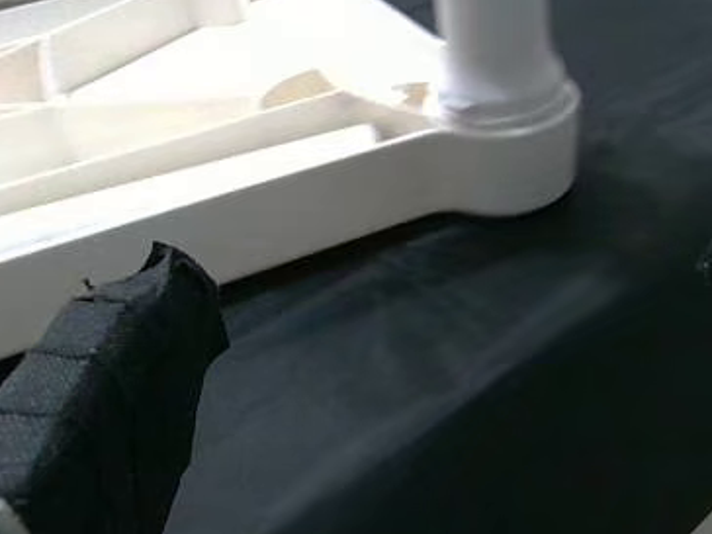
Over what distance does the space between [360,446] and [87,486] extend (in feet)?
0.479

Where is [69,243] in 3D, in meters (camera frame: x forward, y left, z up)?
(0.243, 0.085, 0.007)

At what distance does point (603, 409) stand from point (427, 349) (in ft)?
0.188

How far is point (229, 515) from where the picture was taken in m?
0.202

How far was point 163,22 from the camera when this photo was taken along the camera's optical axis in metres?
0.459

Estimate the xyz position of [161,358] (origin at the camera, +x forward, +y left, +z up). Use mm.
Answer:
(88, 21, -10)

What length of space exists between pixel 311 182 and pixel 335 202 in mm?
11

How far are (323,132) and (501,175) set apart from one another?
69 mm

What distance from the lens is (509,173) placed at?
0.888ft

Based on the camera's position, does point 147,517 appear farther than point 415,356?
No

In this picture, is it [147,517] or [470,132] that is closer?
[147,517]

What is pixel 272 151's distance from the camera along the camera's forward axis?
11.02 inches

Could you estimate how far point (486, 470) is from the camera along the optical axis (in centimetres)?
22.2

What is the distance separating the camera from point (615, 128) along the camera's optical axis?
1.043 feet

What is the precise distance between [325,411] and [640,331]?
0.321 ft

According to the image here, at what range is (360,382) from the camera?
230 millimetres

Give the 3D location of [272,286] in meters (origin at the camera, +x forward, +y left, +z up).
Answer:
(0.271, 0.028, -0.006)

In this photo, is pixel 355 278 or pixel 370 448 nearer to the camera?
pixel 370 448

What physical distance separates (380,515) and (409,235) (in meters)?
0.107

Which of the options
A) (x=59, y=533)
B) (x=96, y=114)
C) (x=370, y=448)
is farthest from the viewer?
(x=96, y=114)

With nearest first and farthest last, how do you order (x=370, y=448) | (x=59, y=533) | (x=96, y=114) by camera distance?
(x=59, y=533), (x=370, y=448), (x=96, y=114)

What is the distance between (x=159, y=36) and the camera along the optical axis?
1.494 ft

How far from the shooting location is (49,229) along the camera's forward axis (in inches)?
10.07
